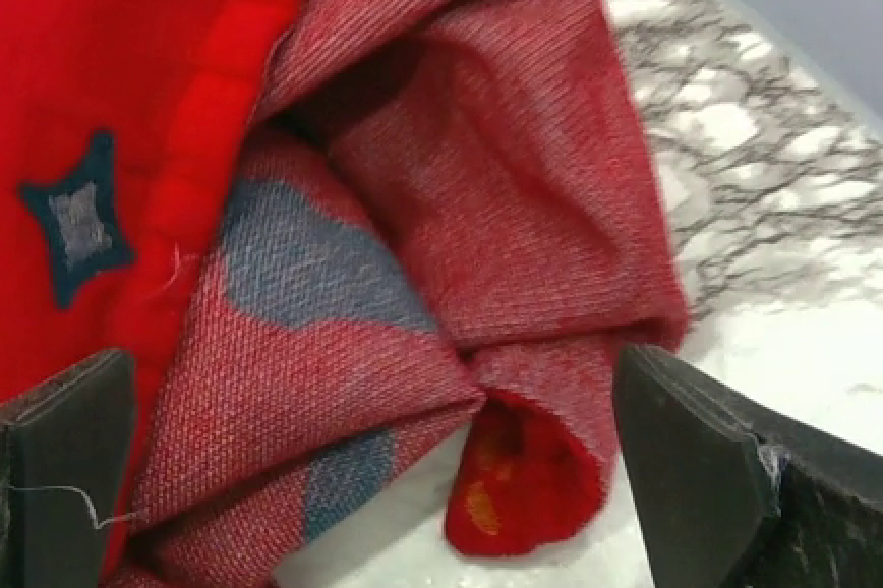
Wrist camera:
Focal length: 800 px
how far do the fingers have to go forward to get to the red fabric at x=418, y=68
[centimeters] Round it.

10 centimetres

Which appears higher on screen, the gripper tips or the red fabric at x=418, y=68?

the red fabric at x=418, y=68

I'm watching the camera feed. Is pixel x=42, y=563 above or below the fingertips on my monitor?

below

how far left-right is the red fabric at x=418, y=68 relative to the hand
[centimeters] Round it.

1 centimetre right

